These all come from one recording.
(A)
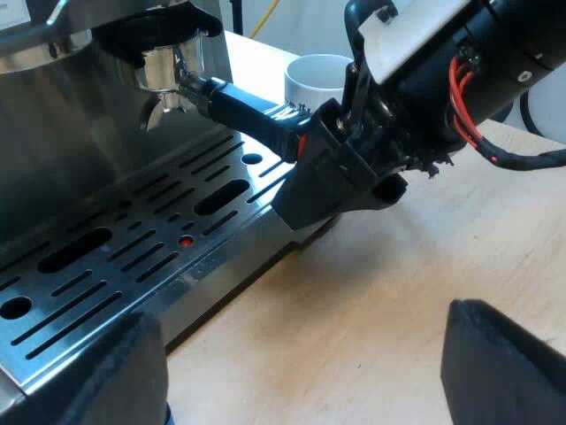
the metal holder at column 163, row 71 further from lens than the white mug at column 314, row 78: no
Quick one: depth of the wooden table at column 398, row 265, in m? ~0.457 meters
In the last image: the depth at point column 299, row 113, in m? ~0.319 meters
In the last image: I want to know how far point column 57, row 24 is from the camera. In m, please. ~0.232 meters
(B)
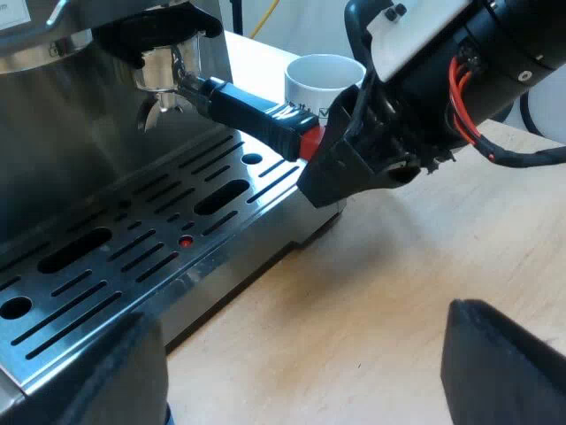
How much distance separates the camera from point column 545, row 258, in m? ~0.466 meters
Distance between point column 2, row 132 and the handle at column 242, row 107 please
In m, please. ~0.157 meters
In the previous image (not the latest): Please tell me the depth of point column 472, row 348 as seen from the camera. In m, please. ~0.104 meters
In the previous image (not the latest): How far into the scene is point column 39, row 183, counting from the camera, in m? ~0.383 meters
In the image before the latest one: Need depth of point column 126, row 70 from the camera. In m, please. ~0.349 meters
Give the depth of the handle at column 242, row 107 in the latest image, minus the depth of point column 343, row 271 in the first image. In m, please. -0.120 meters
